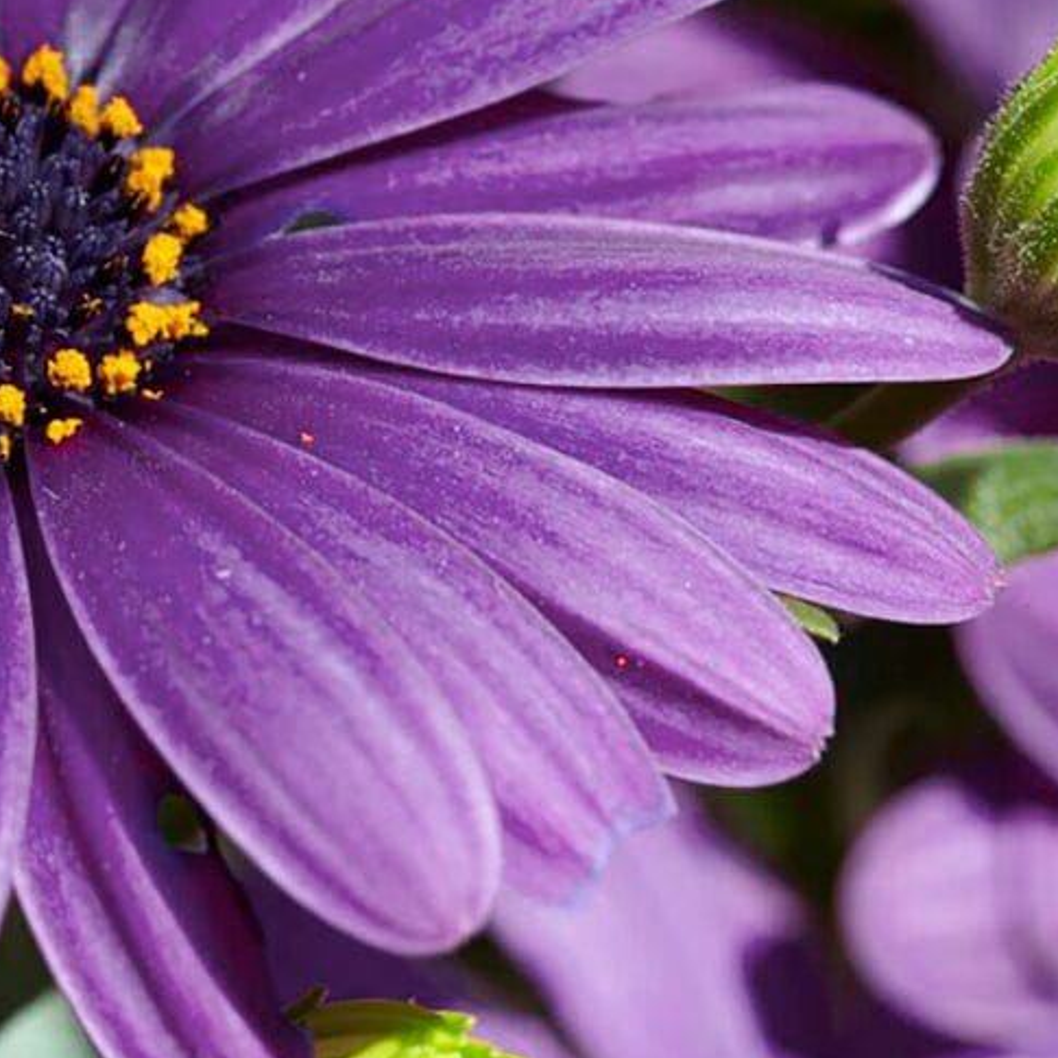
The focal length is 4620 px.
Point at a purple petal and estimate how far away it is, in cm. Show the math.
Location: (603, 304)
Opposite edges: (223, 278), (1002, 343)
Span in the image = √((1002 - 223)² + (343 - 278)²) = 782 px
True span ≈ 2.4 cm
Distance = focal length · true span / span in the image = 4620 · 2.4 / 782 = 14.2 cm
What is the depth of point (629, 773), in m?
0.135
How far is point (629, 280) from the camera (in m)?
0.144
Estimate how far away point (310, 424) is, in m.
0.147
